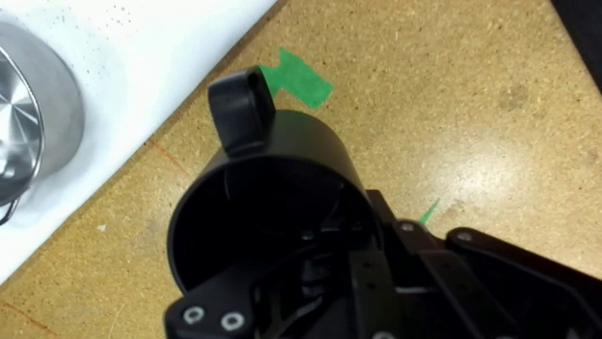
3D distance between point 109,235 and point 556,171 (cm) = 36.0
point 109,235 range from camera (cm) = 28.8
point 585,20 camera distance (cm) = 22.3
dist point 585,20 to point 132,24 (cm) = 29.6
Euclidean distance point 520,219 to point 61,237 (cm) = 37.7
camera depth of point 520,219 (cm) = 27.8
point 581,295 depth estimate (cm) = 9.3
